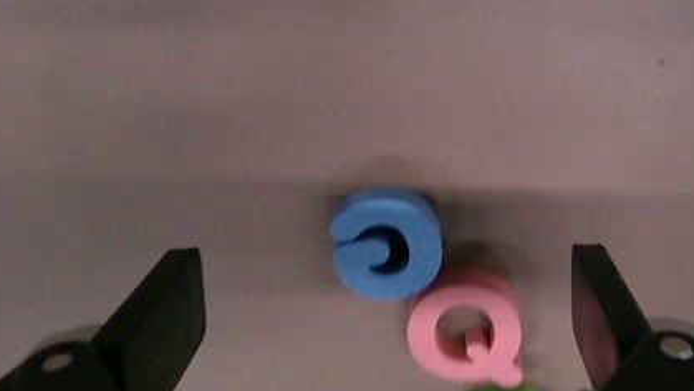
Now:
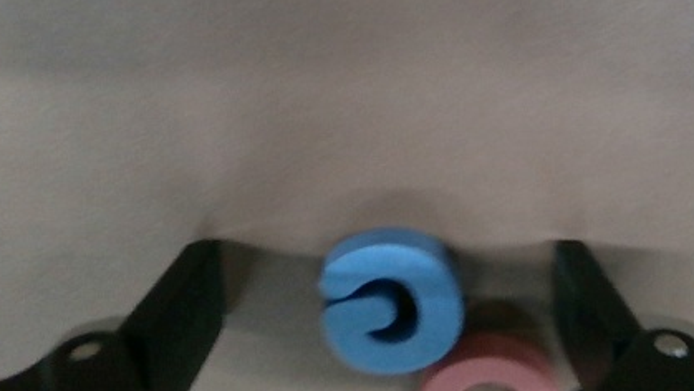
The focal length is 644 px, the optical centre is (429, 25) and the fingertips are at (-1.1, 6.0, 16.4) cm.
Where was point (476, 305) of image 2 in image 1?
[454, 243]
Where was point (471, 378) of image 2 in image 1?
[450, 300]
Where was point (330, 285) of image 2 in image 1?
[337, 231]
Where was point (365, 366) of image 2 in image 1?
[367, 294]
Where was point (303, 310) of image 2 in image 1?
[308, 233]
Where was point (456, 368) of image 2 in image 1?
[438, 293]
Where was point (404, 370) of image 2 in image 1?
[399, 295]
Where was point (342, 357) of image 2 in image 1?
[348, 286]
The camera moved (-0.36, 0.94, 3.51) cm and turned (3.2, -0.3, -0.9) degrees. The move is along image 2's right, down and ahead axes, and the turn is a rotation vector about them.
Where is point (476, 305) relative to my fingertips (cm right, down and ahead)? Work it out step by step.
Same point in image 1: (454, 243)
Lens distortion: small
With the camera's turn undone = (454, 243) rotated by (-3.2, 0.3, 0.9) degrees = (454, 284)
Parallax in x = 454 - 476 = -22 px
Pixels from centre = 454 - 429 = 25 px
Depth = (focal length * move right - pixels from centre * move ahead) / parallax = (644 * (-0.36) - 25 * 3.51) / (-22) = (-231.84 - 87.75) / (-22) = -319.59 / (-22) = 14.5 cm
Right of the camera = (x - centre x) * depth / focal length = (476 - 429) * 14.5 / 644 = 1.1 cm
Down from the camera = (y - centre y) * depth / focal length = (305 - 25) * 14.5 / 644 = 6.3 cm
Offset = (right, down, depth) - fingertips = (1.1, 6.3, 14.5) - (-1.1, 6.0, 16.4) = (2.2, 0.3, -1.9) cm
Would closing now pinch that exact spot? maybe
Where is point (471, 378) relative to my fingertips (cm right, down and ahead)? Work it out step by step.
Same point in image 1: (450, 300)
Lens distortion: small
With the camera's turn undone = (450, 300) rotated by (-3.2, 0.3, 0.9) degrees = (449, 344)
Parallax in y = 344 - 378 = -34 px
Pixels from centre = 344 - 25 = 319 px
Depth = (focal length * move down - pixels from centre * move ahead) / parallax = (644 * 0.94 - 319 * 3.51) / (-34) = (605.36 - 1119.69) / (-34) = -514.33 / (-34) = 15.1 cm
Right of the camera = (x - centre x) * depth / focal length = (471 - 429) * 15.1 / 644 = 1.0 cm
Down from the camera = (y - centre y) * depth / focal length = (378 - 25) * 15.1 / 644 = 8.3 cm
Offset = (right, down, depth) - fingertips = (1.0, 8.3, 15.1) - (-1.1, 6.0, 16.4) = (2.1, 2.3, -1.3) cm
Would closing now pinch that exact spot? no
